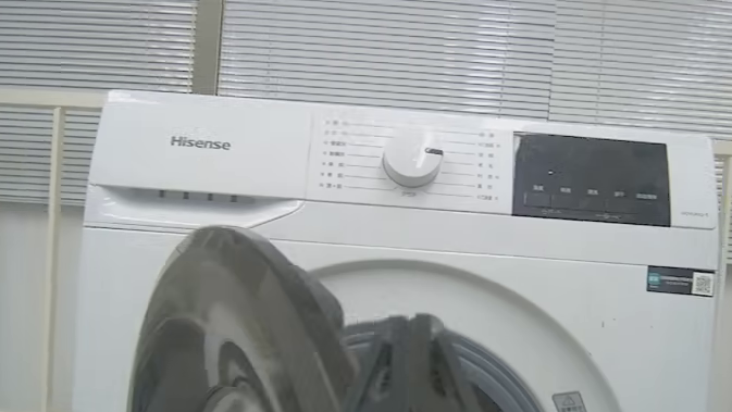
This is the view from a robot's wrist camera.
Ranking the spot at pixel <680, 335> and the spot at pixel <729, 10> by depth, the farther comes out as the spot at pixel <729, 10>.
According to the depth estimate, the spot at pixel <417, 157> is 0.47 m from the camera.
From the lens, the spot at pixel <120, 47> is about 1.25 m away.
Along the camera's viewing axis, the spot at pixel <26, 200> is 1.21 m out.
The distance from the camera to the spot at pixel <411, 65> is 1.23 m.
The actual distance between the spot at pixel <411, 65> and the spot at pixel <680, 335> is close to 0.90 m.
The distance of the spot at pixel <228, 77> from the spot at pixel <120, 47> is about 0.25 m.
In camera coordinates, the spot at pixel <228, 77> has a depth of 1.25 m.
